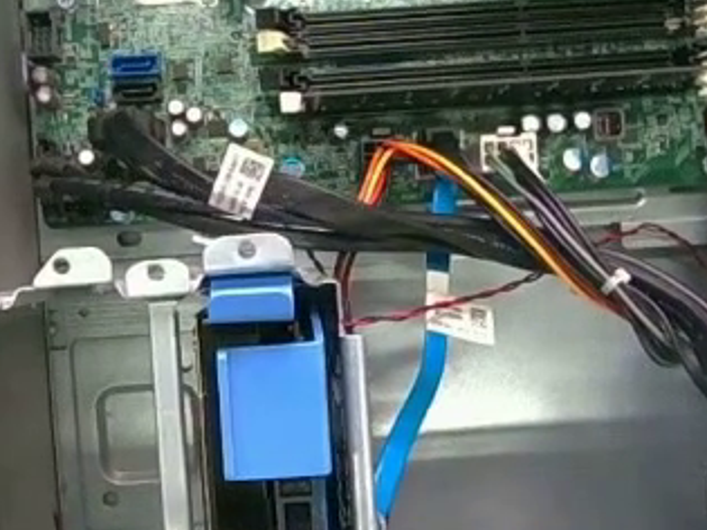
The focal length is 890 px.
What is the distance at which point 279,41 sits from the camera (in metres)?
0.293

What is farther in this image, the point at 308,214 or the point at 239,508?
the point at 308,214

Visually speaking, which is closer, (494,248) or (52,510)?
(494,248)

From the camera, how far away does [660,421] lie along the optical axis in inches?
13.51

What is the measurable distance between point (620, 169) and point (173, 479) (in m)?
0.211

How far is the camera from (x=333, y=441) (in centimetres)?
18.3

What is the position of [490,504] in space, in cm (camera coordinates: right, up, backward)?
(5.1, -9.0, -33.9)

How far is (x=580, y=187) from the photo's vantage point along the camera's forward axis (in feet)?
1.058

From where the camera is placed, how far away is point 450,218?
27.3 cm

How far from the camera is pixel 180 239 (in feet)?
1.055

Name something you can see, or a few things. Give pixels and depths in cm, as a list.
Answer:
- disk (279, 412): 17.3 cm

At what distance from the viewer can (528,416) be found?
1.114 feet

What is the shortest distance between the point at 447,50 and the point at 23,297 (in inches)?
7.36

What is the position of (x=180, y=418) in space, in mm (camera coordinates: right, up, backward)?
(-34, -31, -175)

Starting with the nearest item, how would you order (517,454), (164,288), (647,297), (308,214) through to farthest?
1. (164,288)
2. (308,214)
3. (647,297)
4. (517,454)

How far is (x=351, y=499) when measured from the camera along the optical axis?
0.609 ft

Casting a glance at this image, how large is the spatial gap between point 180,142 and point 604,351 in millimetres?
175

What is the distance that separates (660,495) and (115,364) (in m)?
0.209
